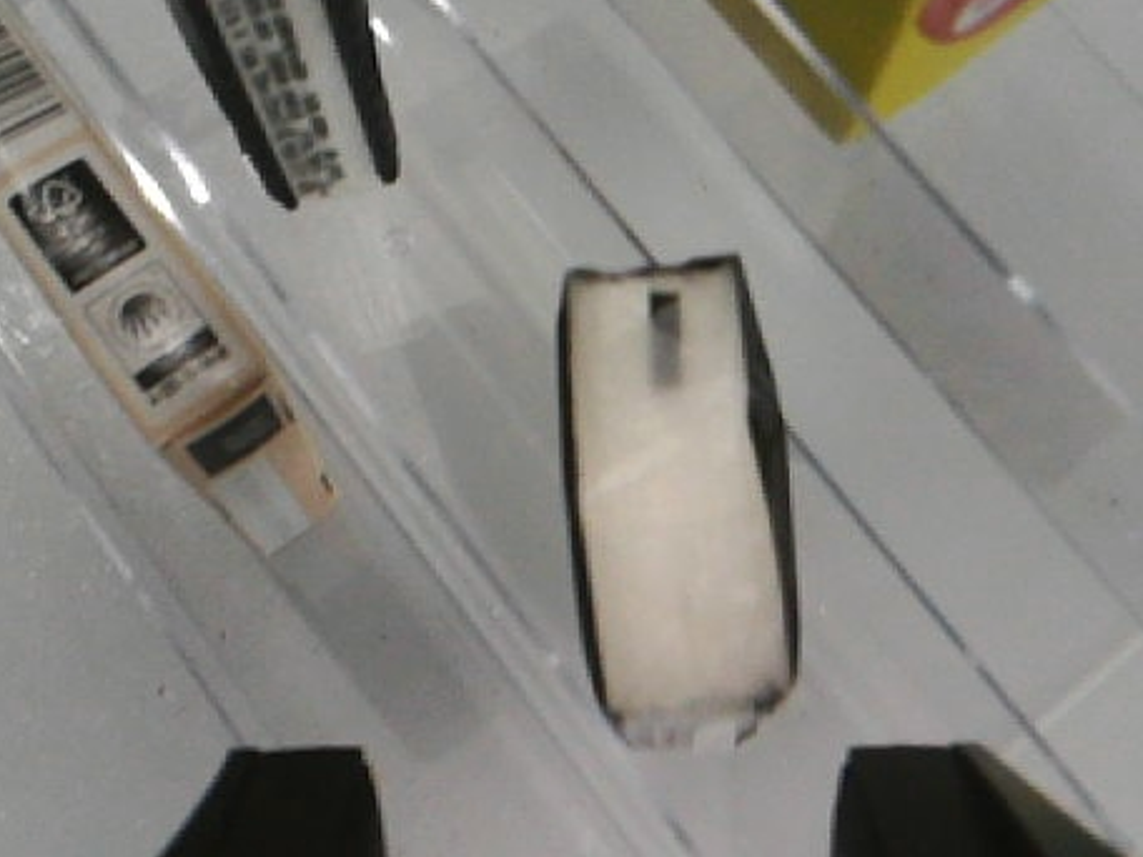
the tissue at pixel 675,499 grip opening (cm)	2.8
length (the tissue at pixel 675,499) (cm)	5.6
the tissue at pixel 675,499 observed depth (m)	0.146
